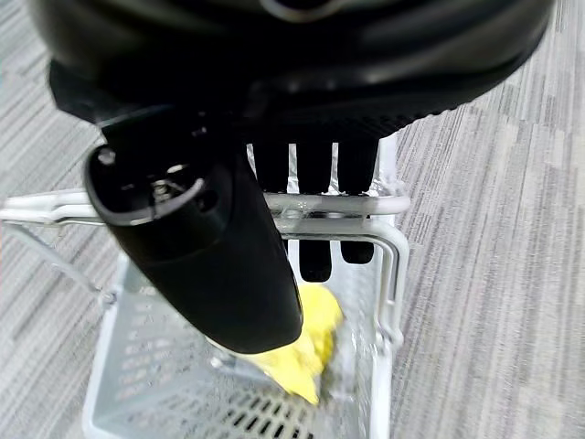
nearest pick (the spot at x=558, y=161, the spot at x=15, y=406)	the spot at x=15, y=406
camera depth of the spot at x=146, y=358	0.302 m
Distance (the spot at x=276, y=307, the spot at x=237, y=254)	0.026 m
